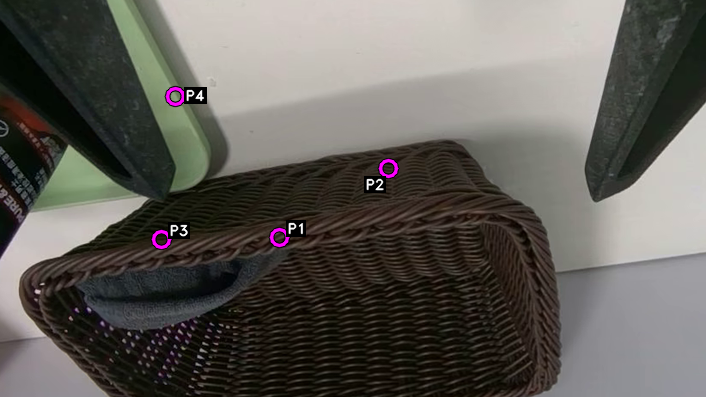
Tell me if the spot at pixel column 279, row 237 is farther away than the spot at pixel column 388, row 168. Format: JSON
{"estimate": false}
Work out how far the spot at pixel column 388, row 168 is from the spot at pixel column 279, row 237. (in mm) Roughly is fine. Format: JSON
{"estimate_mm": 89}
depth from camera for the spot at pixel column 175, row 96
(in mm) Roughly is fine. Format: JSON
{"estimate_mm": 338}
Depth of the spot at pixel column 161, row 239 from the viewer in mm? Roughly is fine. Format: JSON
{"estimate_mm": 314}
